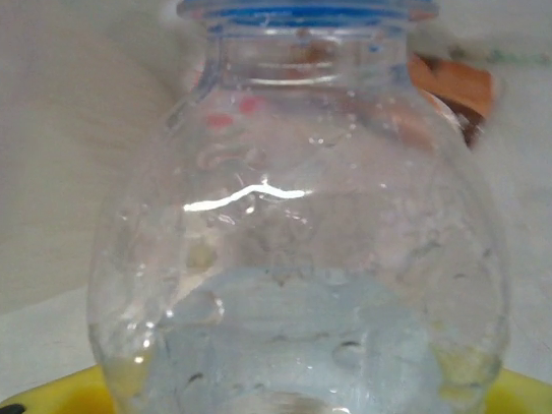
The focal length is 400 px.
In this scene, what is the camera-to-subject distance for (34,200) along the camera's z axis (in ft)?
1.377

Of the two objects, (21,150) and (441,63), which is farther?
(21,150)

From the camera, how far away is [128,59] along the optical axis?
15.59 inches

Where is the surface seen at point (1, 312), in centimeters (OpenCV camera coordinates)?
(-29.4, 11.3, 42.8)

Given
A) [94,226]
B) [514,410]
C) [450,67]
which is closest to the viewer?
[514,410]

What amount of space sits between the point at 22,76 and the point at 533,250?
1.692 feet

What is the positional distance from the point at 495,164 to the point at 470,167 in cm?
2.0

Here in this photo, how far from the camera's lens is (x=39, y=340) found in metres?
0.417

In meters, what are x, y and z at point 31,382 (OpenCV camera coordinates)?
(-0.257, 0.185, 0.418)

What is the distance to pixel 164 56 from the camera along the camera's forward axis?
38.7 centimetres

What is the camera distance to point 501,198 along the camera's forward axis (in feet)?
1.035

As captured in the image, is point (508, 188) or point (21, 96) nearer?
point (508, 188)

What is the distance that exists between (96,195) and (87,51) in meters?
0.147

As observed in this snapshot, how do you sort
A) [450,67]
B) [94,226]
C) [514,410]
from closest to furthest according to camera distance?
[514,410] < [450,67] < [94,226]

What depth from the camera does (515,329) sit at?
31.2 cm

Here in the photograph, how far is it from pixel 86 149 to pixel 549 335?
447 mm

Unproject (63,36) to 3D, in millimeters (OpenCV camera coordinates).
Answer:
(-220, -177, 415)

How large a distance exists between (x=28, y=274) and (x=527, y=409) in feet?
1.539

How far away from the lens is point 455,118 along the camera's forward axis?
27.1 cm

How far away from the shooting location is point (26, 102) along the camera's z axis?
42.4 centimetres

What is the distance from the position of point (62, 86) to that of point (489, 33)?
405mm

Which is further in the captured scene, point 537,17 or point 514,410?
point 537,17

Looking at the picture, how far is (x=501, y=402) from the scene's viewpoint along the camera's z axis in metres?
0.063
